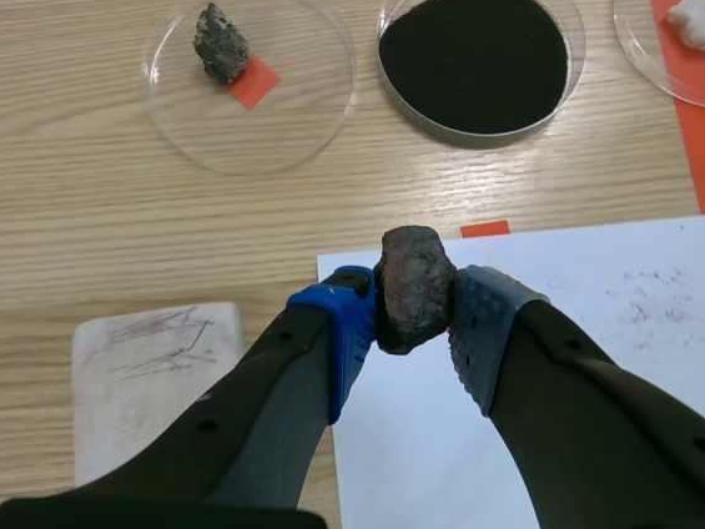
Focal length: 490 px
**Question:** checking depth order, the white paper sheet at pixel column 628, row 337 or the dark reddish-brown lumpy rock at pixel column 412, row 286 nearer the camera? Use a full sentence.
**Answer:** Of the white paper sheet at pixel column 628, row 337 and the dark reddish-brown lumpy rock at pixel column 412, row 286, the camera is closer to the dark reddish-brown lumpy rock.

**Question:** For this photo, is the white scribbled tile at pixel column 141, row 374 or the desk at pixel column 66, row 201 closer to the camera? Use a full sentence.
**Answer:** Of the white scribbled tile at pixel column 141, row 374 and the desk at pixel column 66, row 201, the camera is closer to the white scribbled tile.

**Question:** Let me know the depth of the spot at column 90, row 186. Use a full sentence.
**Answer:** The camera sees the spot at column 90, row 186 at a depth of 0.207 meters.

